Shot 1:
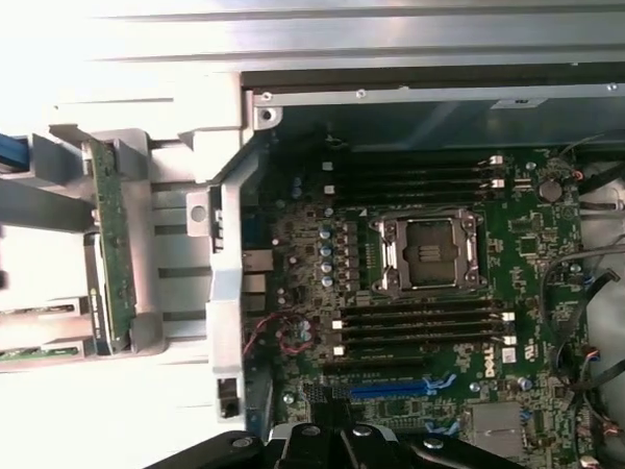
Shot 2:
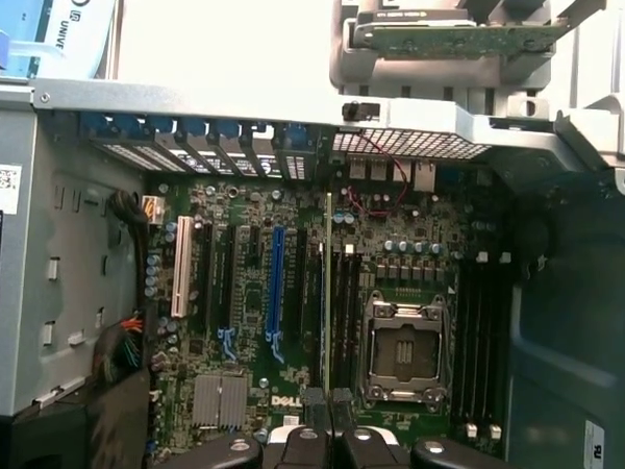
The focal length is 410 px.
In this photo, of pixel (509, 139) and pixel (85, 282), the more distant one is pixel (85, 282).
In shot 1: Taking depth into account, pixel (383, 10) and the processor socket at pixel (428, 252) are 23.6 centimetres apart.
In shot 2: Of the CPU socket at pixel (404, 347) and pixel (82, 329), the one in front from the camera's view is pixel (82, 329).
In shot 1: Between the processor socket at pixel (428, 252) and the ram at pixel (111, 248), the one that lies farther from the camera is the processor socket.
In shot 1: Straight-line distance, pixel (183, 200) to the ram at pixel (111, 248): 8.8 centimetres.
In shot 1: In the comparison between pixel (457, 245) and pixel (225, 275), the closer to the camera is pixel (225, 275).
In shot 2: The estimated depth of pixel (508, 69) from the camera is 37.4 centimetres.
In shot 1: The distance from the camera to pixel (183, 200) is 37.8 centimetres.
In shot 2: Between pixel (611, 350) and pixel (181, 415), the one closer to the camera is pixel (611, 350).
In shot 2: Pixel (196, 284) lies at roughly 35.7 centimetres from the camera.
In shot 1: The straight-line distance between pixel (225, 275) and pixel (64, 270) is 22.4 centimetres.
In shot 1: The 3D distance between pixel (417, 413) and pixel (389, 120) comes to 25.1 centimetres.
